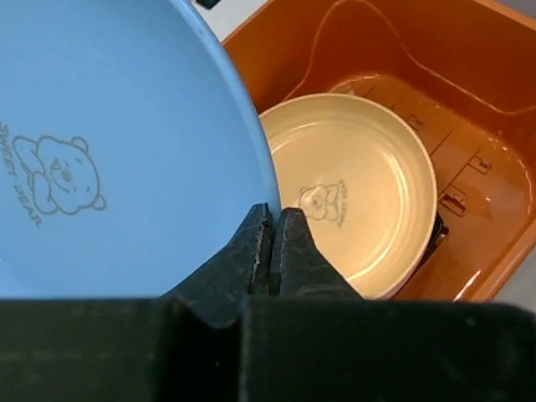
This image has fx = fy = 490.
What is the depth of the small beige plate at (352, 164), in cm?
42.0
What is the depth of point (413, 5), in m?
0.413
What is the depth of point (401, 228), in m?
0.379
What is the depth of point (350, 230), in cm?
39.8
